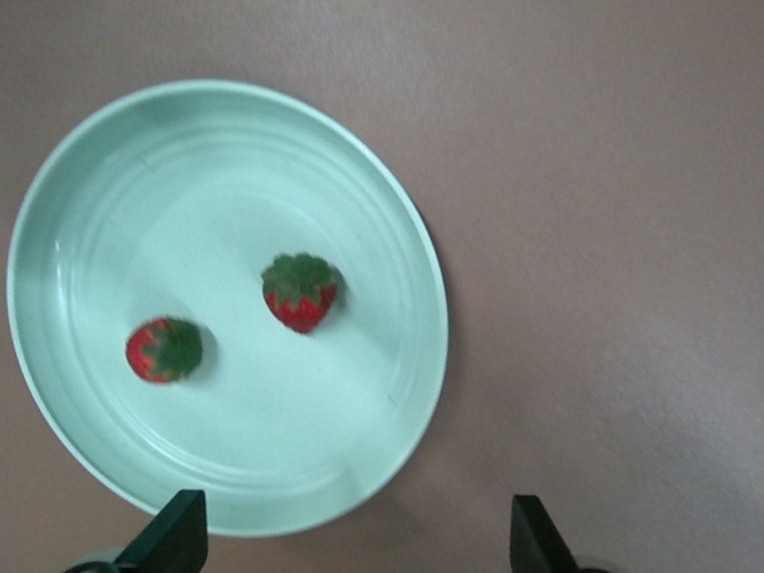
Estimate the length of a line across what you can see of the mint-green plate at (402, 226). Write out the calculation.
True span ~ 19.8 cm
Edge pixels: (12, 237), (443, 378)
Apparent span = sqrt((443 - 12)**2 + (378 - 237)**2) = 453 px
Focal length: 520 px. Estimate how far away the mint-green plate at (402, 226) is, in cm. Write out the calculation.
Depth = focal length * true span / apparent span = 520 * 19.8 / 453 = 22.7 cm
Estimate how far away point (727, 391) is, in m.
0.228
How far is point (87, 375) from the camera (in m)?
0.254
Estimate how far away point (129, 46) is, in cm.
22.9
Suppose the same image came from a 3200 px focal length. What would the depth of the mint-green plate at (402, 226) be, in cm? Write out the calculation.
Depth = focal length * true span / apparent span = 3200 * 19.8 / 453 = 139.9 cm
